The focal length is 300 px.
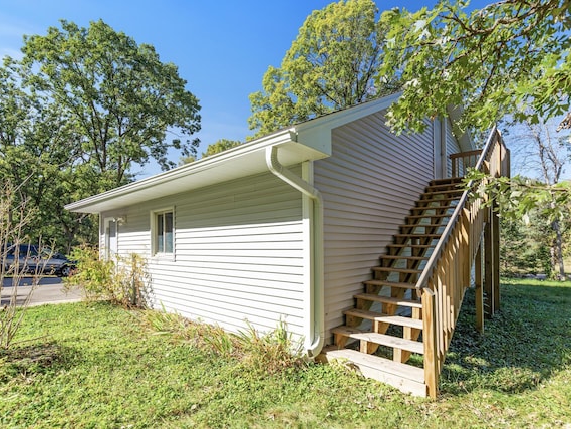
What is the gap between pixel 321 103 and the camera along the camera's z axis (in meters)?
13.9

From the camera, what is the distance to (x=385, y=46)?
2.44 m

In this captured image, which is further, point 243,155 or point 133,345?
point 133,345

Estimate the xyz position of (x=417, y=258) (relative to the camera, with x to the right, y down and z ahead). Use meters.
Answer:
(2.12, 0.71, 4.80)

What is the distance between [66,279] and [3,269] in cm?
507

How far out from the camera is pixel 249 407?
294 cm

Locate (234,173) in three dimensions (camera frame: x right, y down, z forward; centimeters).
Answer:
(-78, -63, 464)

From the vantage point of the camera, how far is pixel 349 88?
13.3 metres

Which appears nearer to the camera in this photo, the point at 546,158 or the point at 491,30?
the point at 491,30

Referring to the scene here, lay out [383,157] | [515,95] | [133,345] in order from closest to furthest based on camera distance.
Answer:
1. [515,95]
2. [133,345]
3. [383,157]

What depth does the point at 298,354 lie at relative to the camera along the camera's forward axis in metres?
3.83

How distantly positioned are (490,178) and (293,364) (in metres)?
2.95

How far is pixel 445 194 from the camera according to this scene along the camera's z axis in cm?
661

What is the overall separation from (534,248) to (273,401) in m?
16.9

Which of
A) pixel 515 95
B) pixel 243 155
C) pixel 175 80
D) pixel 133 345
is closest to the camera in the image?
pixel 515 95

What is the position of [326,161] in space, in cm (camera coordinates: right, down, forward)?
(57, -74, 417)

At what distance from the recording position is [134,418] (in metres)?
2.82

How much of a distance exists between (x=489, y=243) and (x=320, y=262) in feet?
13.8

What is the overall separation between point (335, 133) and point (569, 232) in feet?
61.1

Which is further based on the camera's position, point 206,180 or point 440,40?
point 206,180

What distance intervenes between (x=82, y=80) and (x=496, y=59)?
63.8 feet

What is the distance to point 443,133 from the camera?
7874 millimetres

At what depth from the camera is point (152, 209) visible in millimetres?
7127
